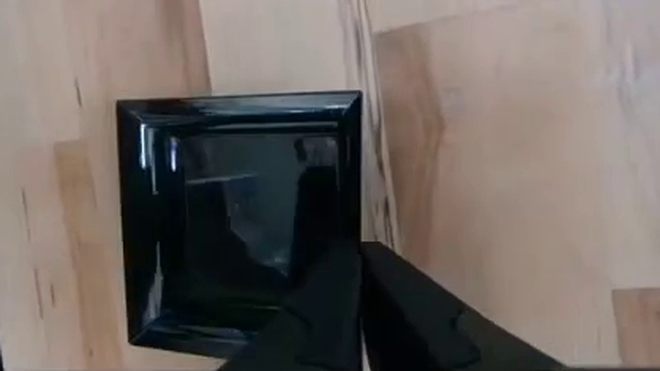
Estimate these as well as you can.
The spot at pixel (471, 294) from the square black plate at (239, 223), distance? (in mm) 57 mm
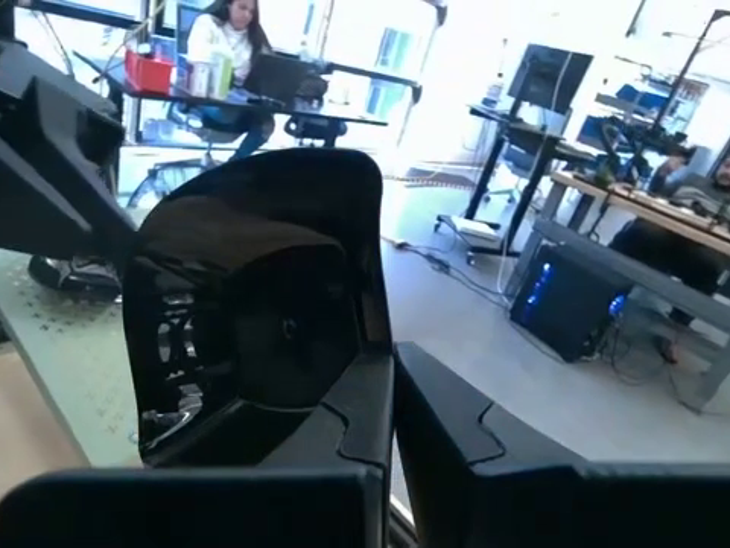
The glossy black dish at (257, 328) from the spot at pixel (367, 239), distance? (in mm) 39 mm
